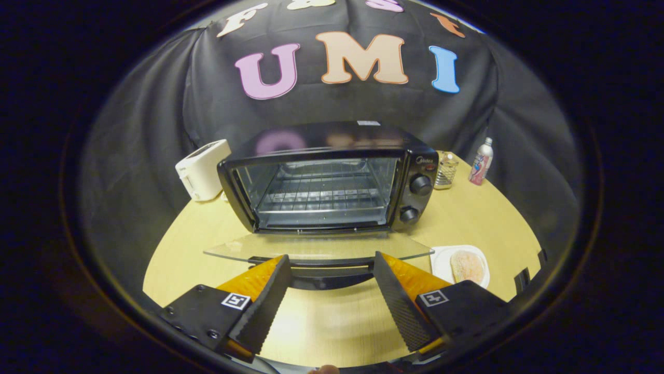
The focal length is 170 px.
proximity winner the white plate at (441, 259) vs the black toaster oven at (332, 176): the white plate
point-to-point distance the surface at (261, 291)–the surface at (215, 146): 526 mm
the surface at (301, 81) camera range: 499 mm
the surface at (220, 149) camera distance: 437 mm
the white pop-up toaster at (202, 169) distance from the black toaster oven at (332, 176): 373 mm
